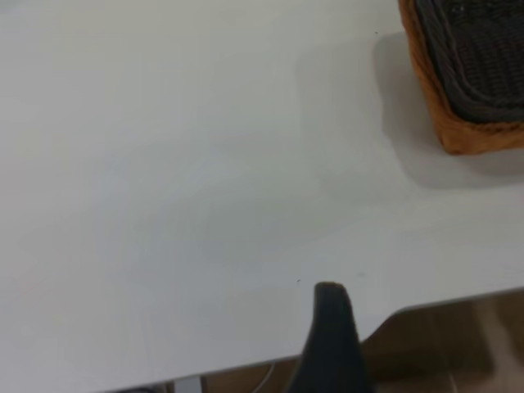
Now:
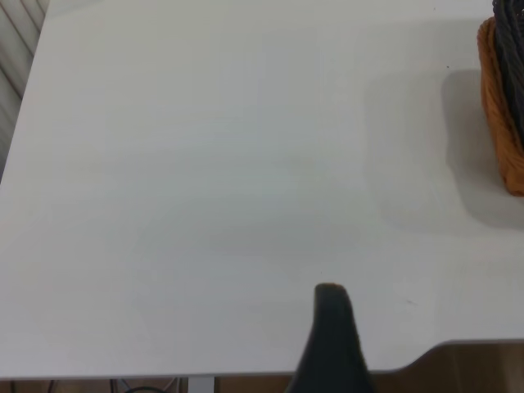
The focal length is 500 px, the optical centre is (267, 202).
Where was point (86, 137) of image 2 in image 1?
[14, 151]
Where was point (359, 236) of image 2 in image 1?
[306, 216]
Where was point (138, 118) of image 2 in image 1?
[66, 124]
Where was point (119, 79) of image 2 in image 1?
[41, 84]
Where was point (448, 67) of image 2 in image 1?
[376, 32]
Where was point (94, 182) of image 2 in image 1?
[29, 198]
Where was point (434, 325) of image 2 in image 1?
[387, 293]
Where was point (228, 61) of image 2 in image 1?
[153, 52]
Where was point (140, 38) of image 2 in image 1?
[57, 38]
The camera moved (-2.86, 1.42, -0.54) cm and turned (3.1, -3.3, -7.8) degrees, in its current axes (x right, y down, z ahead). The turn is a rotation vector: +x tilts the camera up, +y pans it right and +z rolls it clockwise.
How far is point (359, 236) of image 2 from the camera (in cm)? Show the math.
In image 1: (306, 216)
Lens distortion: small
With the camera's turn undone = (306, 216) rotated by (-3.1, 3.3, 7.8) degrees = (331, 250)
Disparity in x = 331 - 359 = -28 px
Pixels from centre = 331 - 267 = 64 px
Depth = (focal length * move right - pixels from centre * move ahead) / disparity = (500 * (-2.86) - 64 * (-0.54)) / (-28) = (-1430 - (-34.56)) / (-28) = -1395.44 / (-28) = 49.8 cm
